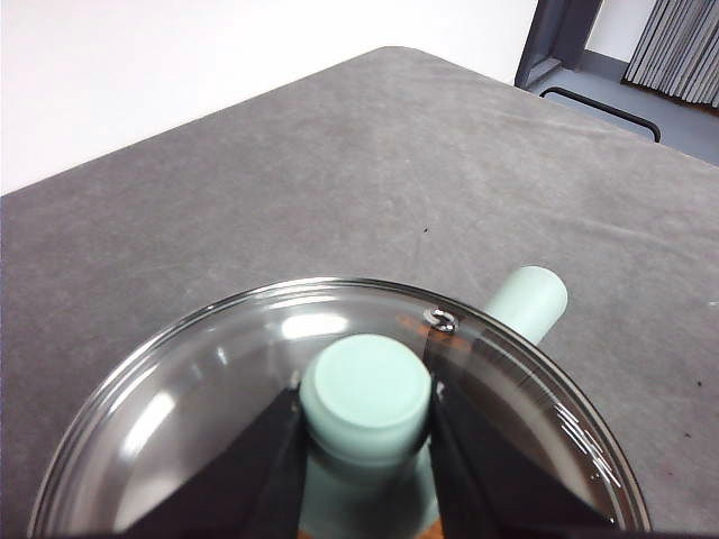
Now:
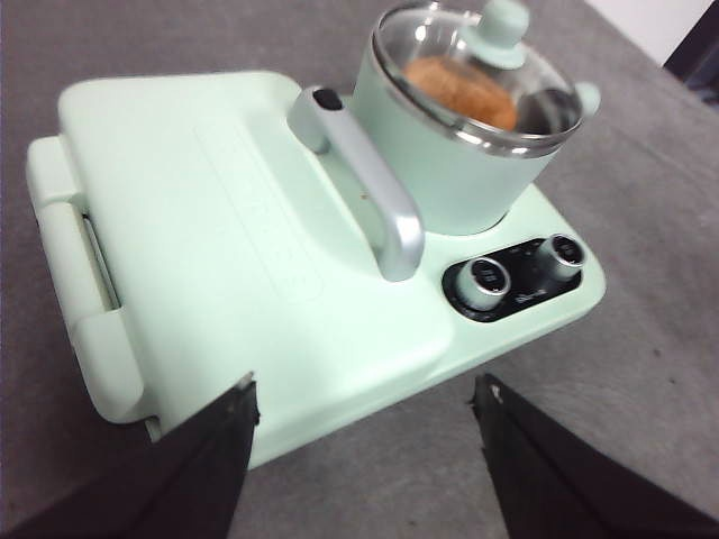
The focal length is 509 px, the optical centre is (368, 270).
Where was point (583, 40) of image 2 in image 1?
[447, 106]
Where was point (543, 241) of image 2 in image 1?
out of view
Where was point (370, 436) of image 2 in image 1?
out of view
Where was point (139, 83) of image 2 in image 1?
out of view
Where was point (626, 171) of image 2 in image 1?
[593, 282]
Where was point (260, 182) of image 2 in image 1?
out of view
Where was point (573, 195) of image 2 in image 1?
hidden
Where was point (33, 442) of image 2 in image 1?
out of view
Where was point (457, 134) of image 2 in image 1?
out of view
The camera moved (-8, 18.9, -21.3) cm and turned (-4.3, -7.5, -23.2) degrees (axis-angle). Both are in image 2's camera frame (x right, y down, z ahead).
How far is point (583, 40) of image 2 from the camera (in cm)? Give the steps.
Same point in image 1: (447, 106)
Lens distortion: small
Corrected for the turn = (447, 106) rotated by (4.3, 7.5, 23.2) degrees = (589, 118)
Shift in y = 118 - 40 = 78 px
Pixels from centre = 118 - 270 = -152 px
Depth = (focal length · move down - pixels from centre · move ahead) / shift = (509 · 18.9 - (-152) · (-21.3)) / 78 = (9620.1 - 3237.6) / 78 = 6382.5 / 78 = 81.8 cm
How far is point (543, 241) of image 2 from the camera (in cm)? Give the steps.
Same point in image 1: out of view, so can't triangulate
Estimated depth ≈ 41.0 cm
